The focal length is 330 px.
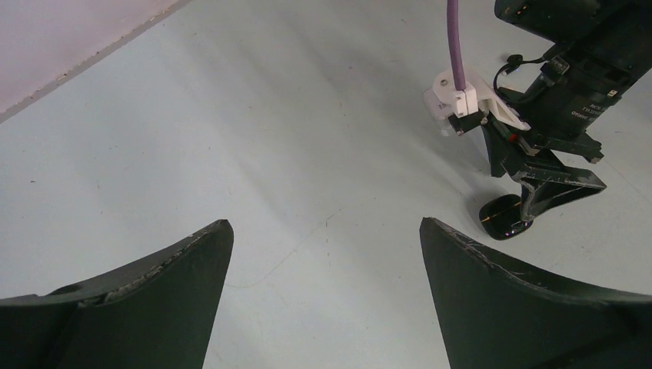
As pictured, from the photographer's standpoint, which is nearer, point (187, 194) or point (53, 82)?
point (187, 194)

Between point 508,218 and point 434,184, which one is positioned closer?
point 508,218

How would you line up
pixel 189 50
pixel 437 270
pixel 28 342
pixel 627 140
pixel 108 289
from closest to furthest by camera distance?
pixel 28 342 < pixel 108 289 < pixel 437 270 < pixel 627 140 < pixel 189 50

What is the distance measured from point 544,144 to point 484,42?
0.25 metres

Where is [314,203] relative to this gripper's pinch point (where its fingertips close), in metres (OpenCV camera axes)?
(-0.015, 0.003, 0.249)

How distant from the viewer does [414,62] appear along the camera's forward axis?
44.2cm

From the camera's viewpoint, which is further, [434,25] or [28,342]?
[434,25]

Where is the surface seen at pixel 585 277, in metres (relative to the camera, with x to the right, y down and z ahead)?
(0.279, 0.101, 0.356)

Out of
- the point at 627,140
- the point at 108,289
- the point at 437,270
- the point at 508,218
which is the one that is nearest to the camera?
the point at 108,289

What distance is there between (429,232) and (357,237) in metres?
0.25

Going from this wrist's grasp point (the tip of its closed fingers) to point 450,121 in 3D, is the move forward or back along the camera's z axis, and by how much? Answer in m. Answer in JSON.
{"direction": "forward", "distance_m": 0.103}

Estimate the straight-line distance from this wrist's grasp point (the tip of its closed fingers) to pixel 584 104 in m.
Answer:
0.24

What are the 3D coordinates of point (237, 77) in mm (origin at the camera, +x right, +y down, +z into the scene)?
(-126, -148, 455)

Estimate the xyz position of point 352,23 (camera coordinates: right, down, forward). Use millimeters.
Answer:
(34, -229, 467)

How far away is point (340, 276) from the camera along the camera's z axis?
37.3 cm

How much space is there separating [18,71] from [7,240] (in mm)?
229

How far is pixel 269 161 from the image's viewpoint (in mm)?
417

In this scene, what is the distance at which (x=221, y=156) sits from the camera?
1.390 ft

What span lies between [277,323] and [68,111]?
0.41 metres

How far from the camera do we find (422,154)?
40.6 centimetres

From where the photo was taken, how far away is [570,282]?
0.08 meters

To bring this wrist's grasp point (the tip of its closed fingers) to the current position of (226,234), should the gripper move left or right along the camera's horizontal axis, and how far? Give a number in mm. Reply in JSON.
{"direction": "left", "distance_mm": 43}

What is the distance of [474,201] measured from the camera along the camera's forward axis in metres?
0.39

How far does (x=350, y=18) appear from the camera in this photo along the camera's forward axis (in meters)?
0.47

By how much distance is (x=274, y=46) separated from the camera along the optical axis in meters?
0.47

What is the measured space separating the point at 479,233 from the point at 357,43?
0.969 feet

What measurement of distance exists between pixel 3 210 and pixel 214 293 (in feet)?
1.57
